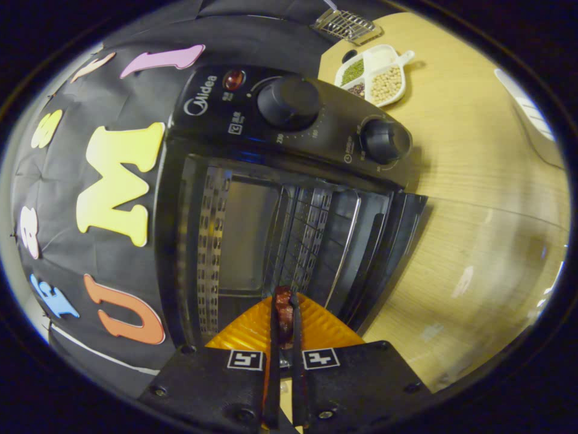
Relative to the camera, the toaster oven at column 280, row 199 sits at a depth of 337 millimetres.
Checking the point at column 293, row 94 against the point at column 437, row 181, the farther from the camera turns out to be the point at column 437, row 181.
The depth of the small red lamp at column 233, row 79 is 72 millimetres.
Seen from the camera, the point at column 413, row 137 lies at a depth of 156 millimetres.
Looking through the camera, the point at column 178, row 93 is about 362 millimetres away.
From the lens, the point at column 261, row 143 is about 88 millimetres away.
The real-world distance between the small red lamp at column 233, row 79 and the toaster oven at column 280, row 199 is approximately 269 millimetres.
